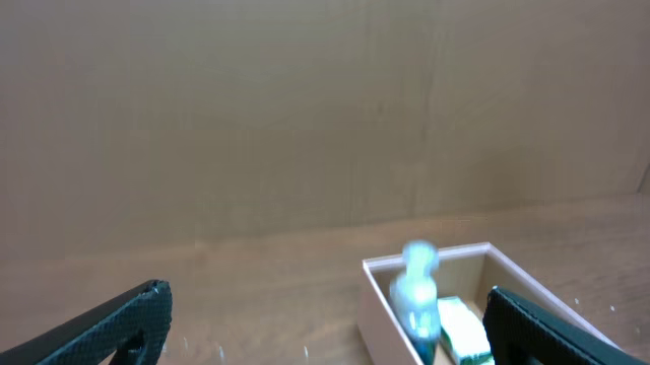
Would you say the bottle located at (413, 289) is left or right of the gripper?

Confirmed: right.

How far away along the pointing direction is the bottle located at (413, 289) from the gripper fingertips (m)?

Estimated 0.179 metres.

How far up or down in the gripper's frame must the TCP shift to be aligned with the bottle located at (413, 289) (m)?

Go 0.168 metres down.

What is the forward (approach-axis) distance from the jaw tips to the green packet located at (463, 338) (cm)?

20.1 centimetres forward.

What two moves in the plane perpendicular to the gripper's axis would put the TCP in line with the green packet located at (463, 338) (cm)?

Shift 16.5 centimetres right and 26.8 centimetres down.

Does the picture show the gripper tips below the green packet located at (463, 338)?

No.

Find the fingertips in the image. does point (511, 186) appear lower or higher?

In the image, point (511, 186) appears higher than the fingertips.

